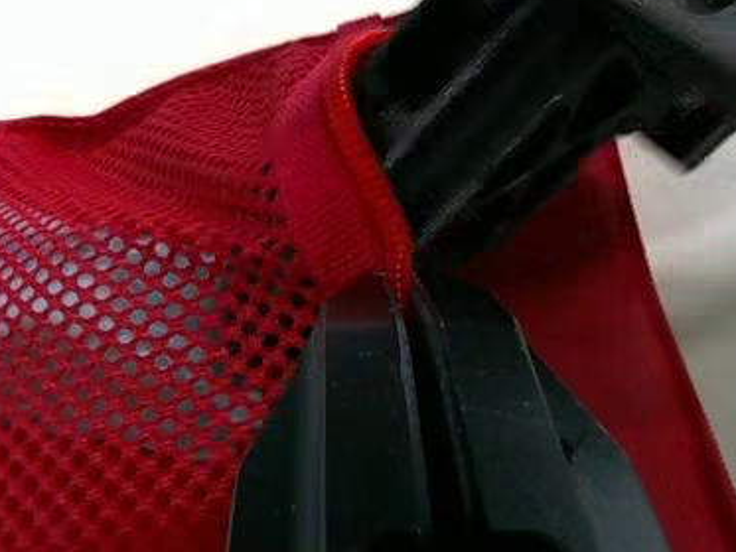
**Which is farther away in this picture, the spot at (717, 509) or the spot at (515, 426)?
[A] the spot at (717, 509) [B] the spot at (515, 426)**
[A]

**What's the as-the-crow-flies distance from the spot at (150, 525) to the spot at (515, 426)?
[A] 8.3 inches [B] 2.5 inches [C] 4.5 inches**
[B]

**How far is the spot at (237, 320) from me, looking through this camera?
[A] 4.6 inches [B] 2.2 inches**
[A]

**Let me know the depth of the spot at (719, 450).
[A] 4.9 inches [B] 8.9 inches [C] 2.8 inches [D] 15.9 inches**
[A]

